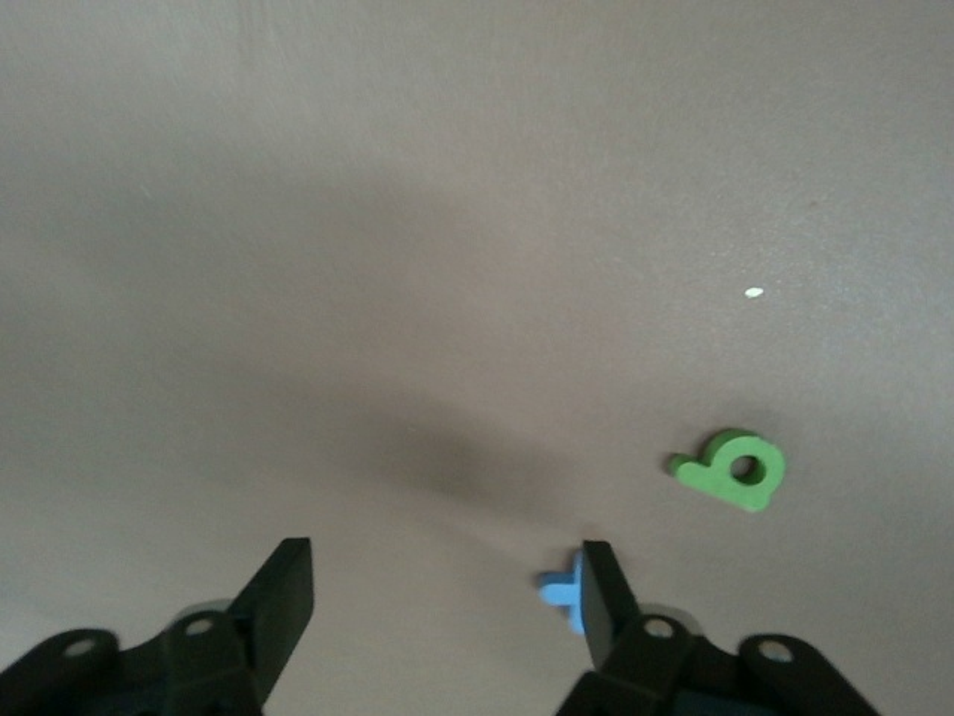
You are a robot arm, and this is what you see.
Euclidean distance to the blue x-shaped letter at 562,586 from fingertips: 5.3 cm
